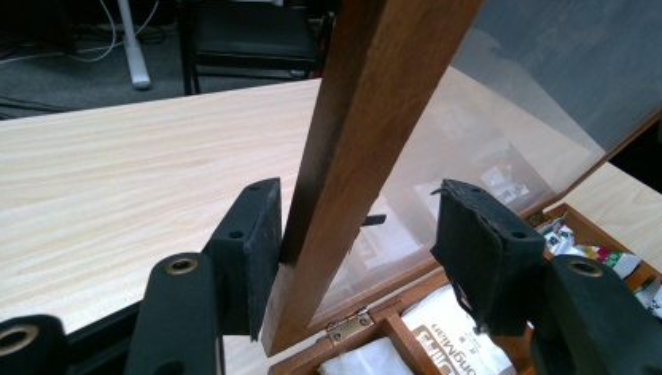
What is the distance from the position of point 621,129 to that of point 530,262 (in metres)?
0.20

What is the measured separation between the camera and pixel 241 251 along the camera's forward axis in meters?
0.07

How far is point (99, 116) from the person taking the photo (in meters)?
0.33

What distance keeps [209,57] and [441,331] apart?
3.205ft

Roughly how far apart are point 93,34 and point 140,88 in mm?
540

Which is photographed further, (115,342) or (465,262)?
(465,262)

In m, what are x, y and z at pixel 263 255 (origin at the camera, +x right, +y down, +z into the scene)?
(-0.016, 0.016, 0.080)

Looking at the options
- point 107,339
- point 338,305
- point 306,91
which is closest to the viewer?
point 107,339

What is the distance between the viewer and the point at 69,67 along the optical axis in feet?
4.63

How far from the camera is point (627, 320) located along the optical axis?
2.07 inches

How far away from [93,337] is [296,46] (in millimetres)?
1069

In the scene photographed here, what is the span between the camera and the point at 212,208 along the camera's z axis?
0.899 feet

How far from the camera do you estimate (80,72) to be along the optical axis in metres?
1.40

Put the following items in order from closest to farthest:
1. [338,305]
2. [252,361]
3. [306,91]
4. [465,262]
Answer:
1. [465,262]
2. [338,305]
3. [252,361]
4. [306,91]

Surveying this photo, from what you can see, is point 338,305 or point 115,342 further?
point 338,305

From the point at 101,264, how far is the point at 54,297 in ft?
0.10

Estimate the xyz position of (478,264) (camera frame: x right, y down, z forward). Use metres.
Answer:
(0.034, 0.018, 0.078)

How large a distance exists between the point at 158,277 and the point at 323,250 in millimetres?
41

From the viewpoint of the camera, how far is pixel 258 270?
76 mm

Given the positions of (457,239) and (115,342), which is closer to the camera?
(115,342)

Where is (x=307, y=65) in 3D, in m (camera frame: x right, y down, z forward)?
(-0.069, -0.366, 1.043)

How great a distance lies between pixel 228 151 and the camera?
1.075ft

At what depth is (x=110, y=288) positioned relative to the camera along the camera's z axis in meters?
0.21
